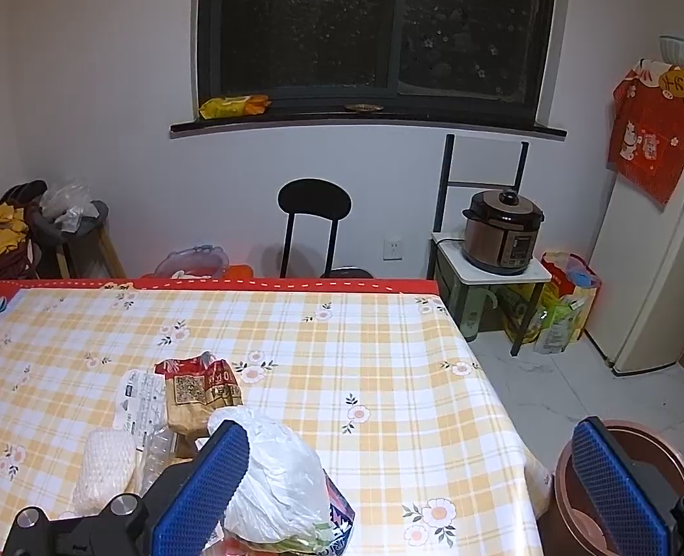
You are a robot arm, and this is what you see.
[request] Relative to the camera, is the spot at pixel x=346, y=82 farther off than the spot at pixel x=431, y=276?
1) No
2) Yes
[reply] 1)
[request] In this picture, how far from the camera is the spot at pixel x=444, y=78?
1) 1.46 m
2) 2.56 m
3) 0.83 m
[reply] 1)
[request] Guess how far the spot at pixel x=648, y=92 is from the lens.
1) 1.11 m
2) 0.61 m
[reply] 1)
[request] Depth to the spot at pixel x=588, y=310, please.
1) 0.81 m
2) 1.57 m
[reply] 2)
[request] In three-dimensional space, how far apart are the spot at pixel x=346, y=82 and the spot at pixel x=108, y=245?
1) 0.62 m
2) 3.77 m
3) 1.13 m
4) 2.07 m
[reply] 3)
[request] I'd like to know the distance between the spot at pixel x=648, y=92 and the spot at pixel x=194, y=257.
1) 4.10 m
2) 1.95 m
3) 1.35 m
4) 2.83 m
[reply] 2)
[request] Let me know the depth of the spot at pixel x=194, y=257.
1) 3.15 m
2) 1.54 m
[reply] 2)
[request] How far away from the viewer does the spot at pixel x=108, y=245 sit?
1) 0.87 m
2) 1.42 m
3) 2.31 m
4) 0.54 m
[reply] 2)
